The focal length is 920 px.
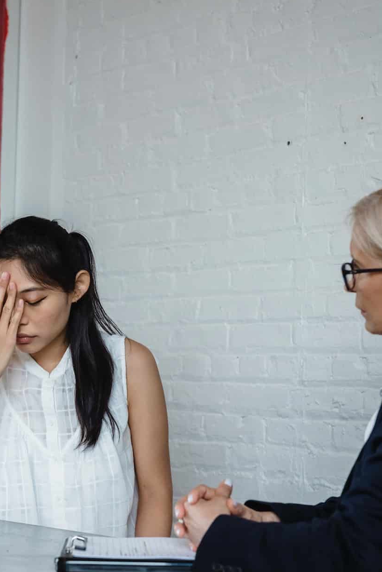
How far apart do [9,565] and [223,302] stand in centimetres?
153

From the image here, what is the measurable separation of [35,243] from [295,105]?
913mm

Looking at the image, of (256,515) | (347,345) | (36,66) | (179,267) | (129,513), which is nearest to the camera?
(256,515)

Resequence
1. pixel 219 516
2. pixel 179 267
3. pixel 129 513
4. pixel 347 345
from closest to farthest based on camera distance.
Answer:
pixel 219 516, pixel 129 513, pixel 347 345, pixel 179 267

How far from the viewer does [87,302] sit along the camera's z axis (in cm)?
201

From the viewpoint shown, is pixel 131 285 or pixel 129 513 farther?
pixel 131 285

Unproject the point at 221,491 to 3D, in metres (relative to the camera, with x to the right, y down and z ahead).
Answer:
(0.04, 0.28, 1.23)

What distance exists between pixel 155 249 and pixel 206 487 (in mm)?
1641

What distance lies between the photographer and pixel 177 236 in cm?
276

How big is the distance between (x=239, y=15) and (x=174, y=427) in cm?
120

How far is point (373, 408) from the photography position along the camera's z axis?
7.32 feet

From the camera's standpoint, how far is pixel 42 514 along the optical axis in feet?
6.00

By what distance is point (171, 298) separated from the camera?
276 cm

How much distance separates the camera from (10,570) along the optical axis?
43.5 inches

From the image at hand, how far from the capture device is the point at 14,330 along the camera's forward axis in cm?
185

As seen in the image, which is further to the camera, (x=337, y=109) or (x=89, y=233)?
(x=89, y=233)

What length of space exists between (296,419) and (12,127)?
4.96 feet

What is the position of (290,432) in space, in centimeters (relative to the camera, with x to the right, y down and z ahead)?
(26, 38, 240)

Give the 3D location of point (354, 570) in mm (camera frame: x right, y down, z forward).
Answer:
(173, 302, 967)

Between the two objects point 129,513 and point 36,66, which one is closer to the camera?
point 129,513

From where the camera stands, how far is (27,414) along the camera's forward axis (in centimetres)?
189

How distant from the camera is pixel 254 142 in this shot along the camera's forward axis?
8.43 feet

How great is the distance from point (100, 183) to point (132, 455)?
1286mm
